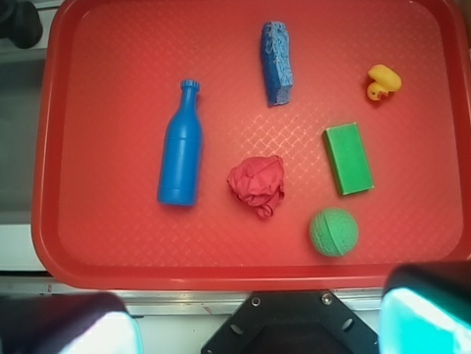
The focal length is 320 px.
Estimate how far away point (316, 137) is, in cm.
31.3
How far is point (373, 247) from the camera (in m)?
0.301
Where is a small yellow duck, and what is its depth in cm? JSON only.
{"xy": [382, 81], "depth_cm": 30.7}
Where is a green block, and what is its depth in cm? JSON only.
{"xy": [349, 159], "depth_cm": 29.6}
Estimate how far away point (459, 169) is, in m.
0.312
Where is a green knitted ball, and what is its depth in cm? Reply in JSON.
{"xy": [335, 231], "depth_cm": 27.1}
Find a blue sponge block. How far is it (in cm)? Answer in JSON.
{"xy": [277, 62], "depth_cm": 29.1}
